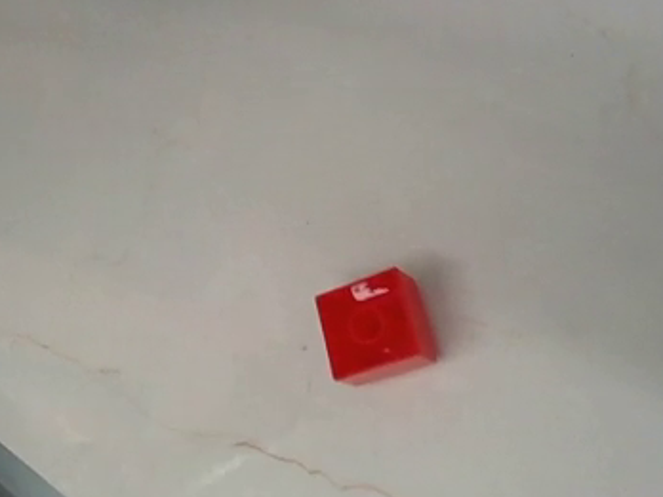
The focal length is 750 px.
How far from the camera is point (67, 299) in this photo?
0.350 m

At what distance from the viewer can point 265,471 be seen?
0.282 m

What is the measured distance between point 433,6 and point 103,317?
0.194 meters

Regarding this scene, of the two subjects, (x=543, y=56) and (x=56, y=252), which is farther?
(x=56, y=252)

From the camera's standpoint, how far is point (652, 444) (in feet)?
0.762

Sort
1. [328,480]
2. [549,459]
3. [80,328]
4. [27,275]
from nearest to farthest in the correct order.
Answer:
[549,459] < [328,480] < [80,328] < [27,275]

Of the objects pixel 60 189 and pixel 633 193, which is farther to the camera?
pixel 60 189

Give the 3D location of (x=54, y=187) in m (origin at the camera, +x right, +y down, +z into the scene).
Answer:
(-0.143, -0.032, 0.375)

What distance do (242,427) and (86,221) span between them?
13.7cm

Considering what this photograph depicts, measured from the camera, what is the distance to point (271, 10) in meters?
0.341

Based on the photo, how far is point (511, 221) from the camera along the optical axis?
0.882ft

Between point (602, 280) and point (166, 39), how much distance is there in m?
0.231

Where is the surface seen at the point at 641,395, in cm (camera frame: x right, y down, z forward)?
(9.3, 4.5, 23.8)

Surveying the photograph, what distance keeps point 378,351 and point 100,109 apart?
0.208m

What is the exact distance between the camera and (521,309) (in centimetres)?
26.0

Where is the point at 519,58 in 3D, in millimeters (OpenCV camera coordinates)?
(66, -68, 284)

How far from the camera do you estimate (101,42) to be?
1.267 ft

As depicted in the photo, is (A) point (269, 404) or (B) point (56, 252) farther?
(B) point (56, 252)

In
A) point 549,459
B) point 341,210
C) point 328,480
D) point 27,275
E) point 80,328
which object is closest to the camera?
point 549,459

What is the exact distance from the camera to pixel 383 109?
0.992 feet

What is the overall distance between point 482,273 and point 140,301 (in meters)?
0.152

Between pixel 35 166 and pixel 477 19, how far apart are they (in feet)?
0.762

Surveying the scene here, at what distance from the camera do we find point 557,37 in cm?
28.0
